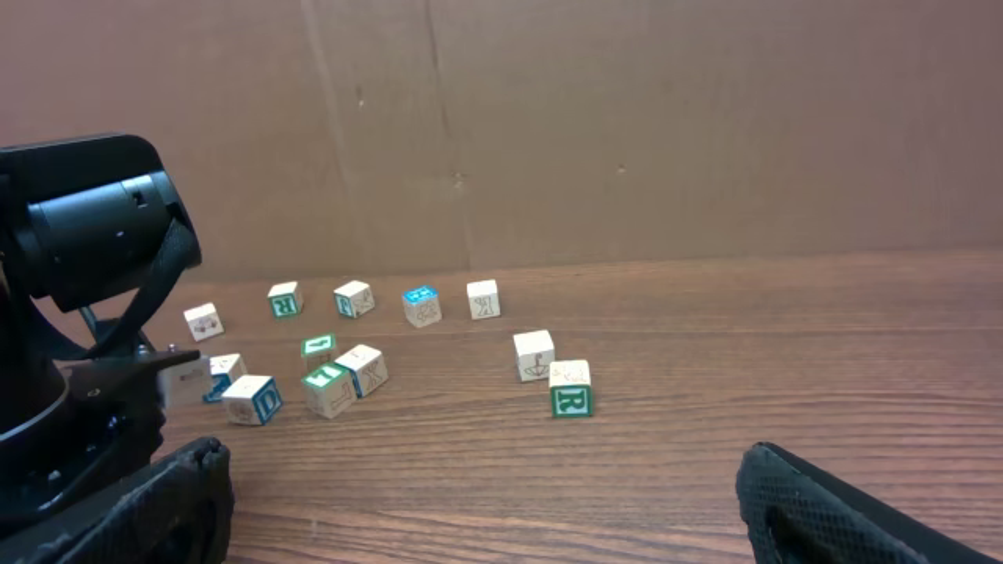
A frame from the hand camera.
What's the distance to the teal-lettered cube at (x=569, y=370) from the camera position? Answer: ~38.1 centimeters
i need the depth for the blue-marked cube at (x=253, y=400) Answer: ~40.9 centimeters
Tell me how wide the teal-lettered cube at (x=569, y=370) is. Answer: ~3.1 centimeters
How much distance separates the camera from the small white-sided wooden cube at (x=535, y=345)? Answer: ~41.9 centimeters
